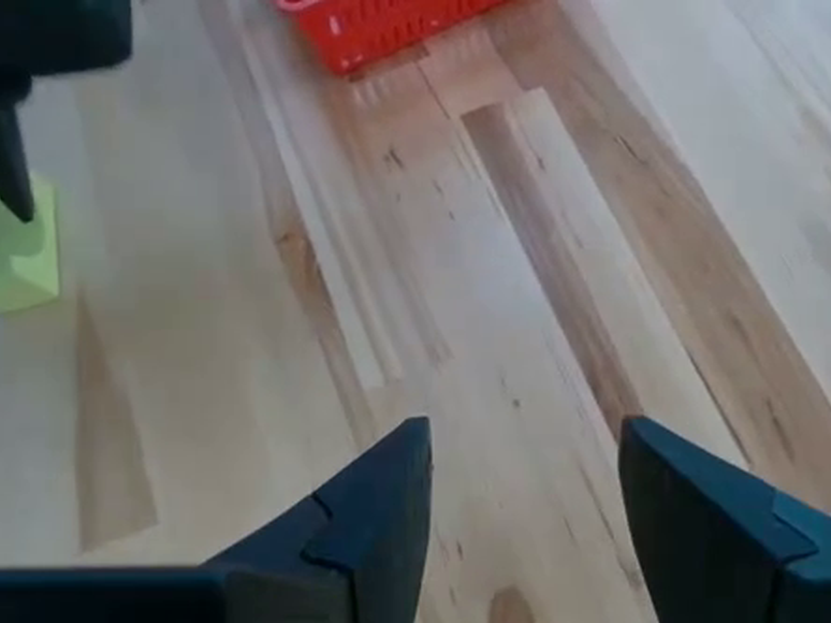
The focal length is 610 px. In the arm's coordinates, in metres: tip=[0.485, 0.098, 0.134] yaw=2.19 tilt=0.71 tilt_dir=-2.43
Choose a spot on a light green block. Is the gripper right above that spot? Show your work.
Light green block: pixel (12, 279)
Going straight down, the gripper lands at: (532, 505)
Error right in the picture ≈ -0.225 m
Error up in the picture ≈ 0.095 m
Picture right, in the arm's axes = (cos(yaw), sin(yaw)) = (cos(2.19), sin(2.19)) = (-0.580, 0.814)
Picture up, in the arm's axes = (-sin(yaw), cos(yaw)) = (-0.814, -0.580)
Move = error right · picture right + error up · picture up = -0.225 · (-0.580, 0.814) + 0.095 · (-0.814, -0.580) = (0.053, -0.238) m
New position = tip + move = (0.485, 0.098) + (0.053, -0.238) = (0.538, -0.140) m
Length of the move = √(0.053² + (-0.238)²) = 0.244 m
Lined up (within 0.02 m)? 0.244 ≥ 0.02, so no
